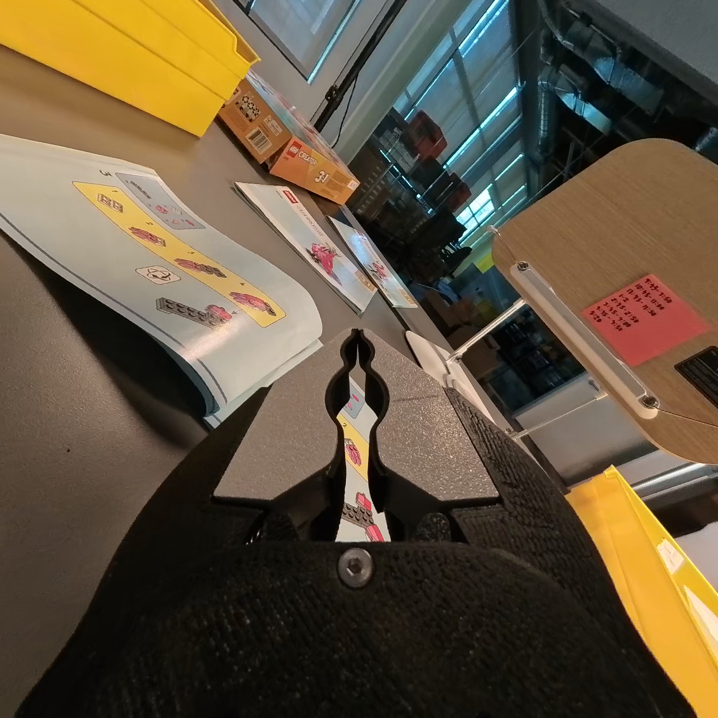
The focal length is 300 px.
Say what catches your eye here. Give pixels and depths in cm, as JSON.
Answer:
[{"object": "open instruction booklet", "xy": [155, 252], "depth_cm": 17.7}, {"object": "wooden board", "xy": [621, 252], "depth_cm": 34.7}, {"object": "grey table", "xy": [77, 427], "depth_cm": 10.9}]

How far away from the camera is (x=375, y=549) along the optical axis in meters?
0.052

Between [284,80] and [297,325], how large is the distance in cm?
363.2

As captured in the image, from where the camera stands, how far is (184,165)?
28.0 centimetres

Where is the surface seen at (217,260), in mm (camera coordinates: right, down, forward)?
(-95, -66, 204)

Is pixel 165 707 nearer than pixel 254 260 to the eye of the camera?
Yes

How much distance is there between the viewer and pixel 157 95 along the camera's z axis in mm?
280

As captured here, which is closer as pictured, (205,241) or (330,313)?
(205,241)

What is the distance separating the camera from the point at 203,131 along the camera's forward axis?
33.8cm

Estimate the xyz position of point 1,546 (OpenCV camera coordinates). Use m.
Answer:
(-0.098, 0.052, 0.083)

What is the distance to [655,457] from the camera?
3.045m

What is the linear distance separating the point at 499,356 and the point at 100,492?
15.785 ft

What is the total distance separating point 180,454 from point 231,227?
217mm

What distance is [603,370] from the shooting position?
31.6 centimetres

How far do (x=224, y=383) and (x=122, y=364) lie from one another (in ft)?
0.143

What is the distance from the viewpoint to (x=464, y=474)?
0.070m

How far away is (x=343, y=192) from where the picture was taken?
0.614 m

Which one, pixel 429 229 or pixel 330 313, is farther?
pixel 429 229
